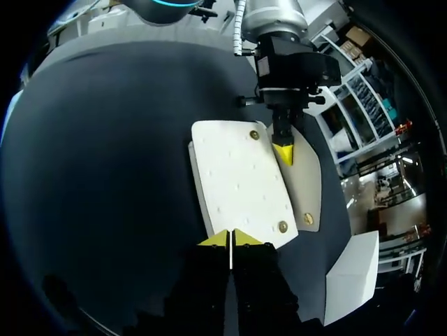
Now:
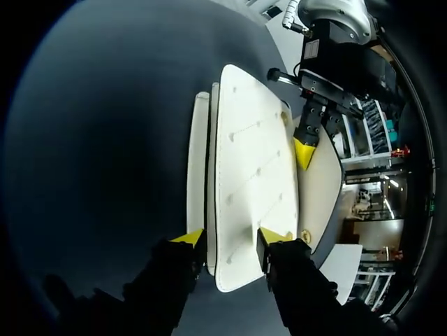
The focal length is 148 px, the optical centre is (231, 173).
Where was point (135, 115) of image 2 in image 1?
[151, 166]
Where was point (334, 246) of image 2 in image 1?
[350, 238]
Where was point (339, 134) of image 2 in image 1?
[343, 129]
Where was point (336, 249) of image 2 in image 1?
[352, 241]
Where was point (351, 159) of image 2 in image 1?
[360, 150]
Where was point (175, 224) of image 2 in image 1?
[188, 231]
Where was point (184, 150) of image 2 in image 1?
[187, 183]
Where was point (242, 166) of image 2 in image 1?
[222, 187]
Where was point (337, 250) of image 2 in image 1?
[353, 241]
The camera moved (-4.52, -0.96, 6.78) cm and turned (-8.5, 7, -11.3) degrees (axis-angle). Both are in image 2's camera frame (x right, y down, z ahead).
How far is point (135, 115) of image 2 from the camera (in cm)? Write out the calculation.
In image 1: (151, 166)
Lens distortion: too large to triangulate
Estimated depth ≈ 11.4 cm
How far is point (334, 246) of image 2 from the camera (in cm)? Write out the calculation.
In image 1: (350, 238)
Lens distortion: too large to triangulate
Estimated depth ≈ 48.1 cm
